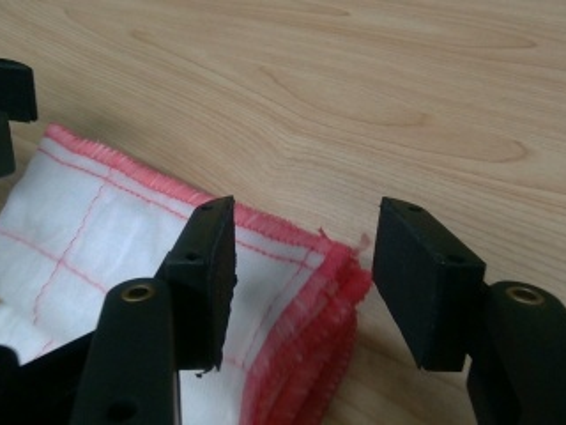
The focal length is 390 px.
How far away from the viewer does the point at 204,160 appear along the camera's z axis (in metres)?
0.193

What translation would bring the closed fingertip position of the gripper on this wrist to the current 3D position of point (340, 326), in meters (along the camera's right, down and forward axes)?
(0.015, 0.032, 0.016)

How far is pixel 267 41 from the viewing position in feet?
0.760

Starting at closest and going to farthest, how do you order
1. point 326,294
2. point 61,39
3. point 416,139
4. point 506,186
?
point 326,294 → point 506,186 → point 416,139 → point 61,39

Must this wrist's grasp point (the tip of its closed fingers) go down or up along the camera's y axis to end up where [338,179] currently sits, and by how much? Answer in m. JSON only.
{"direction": "up", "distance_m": 0.021}

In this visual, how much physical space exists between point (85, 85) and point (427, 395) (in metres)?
0.261

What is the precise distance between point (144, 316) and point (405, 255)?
0.180ft

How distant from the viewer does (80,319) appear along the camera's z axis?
0.142m

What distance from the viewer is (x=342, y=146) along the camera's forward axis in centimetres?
18.0

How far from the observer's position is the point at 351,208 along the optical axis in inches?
6.39

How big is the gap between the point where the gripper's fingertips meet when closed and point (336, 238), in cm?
4.7

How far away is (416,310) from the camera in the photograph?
7.9 cm

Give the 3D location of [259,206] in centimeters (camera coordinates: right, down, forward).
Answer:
(-1.1, -0.3, 17.2)

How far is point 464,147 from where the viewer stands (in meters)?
0.166

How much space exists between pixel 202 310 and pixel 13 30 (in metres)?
0.366

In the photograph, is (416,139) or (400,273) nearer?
(400,273)

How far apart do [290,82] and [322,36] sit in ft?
0.128

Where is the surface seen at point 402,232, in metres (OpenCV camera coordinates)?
(0.026, 0.005, 0.087)

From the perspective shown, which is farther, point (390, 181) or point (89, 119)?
point (89, 119)

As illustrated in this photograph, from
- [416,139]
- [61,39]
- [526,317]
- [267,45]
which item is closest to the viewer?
[526,317]

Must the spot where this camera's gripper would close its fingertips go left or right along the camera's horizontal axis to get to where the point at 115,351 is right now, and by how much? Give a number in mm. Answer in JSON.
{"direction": "left", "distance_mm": 29}

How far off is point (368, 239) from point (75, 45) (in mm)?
265

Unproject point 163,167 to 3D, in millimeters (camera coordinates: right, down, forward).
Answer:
(-62, -23, 197)

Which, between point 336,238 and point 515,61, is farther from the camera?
point 515,61

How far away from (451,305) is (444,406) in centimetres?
6.7

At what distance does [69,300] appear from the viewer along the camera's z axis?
15.0 cm

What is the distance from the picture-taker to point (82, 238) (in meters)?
0.161
